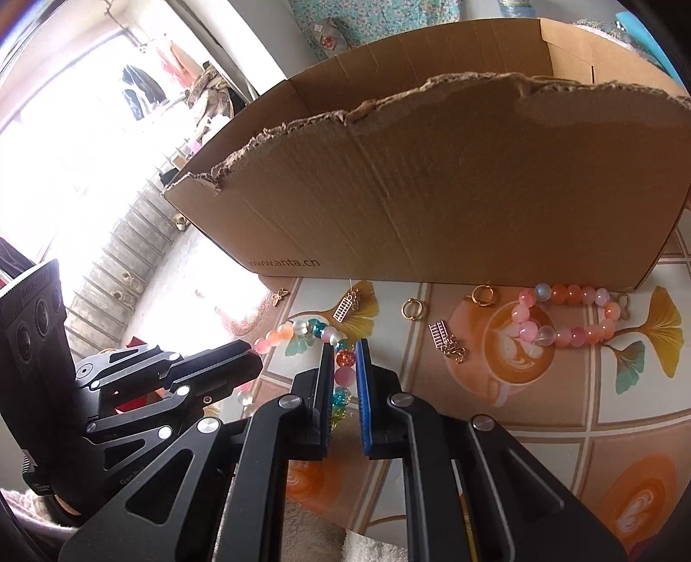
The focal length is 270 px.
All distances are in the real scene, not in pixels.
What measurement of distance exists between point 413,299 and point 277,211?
0.103 meters

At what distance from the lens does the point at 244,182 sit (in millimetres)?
135

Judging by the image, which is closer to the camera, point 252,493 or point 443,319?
point 252,493

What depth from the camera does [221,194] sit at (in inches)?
5.95

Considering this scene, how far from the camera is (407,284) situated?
0.595 feet

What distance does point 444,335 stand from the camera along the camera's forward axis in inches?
5.91

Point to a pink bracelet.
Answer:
(569, 315)

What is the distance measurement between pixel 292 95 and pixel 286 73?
1573mm

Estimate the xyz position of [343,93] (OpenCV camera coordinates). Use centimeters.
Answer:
(0.1, -23.4, 26.2)

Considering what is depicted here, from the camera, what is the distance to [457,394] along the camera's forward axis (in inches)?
5.04

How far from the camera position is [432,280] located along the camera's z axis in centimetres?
17.1

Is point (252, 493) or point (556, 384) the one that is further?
point (556, 384)

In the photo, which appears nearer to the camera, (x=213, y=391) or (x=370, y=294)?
(x=213, y=391)

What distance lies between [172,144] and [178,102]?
1.478ft

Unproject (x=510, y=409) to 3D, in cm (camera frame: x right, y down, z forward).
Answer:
(8.9, 6.5, 10.9)

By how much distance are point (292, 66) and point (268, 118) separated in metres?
1.708

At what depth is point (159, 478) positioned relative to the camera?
43 millimetres

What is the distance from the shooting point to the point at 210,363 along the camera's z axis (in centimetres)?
14.2
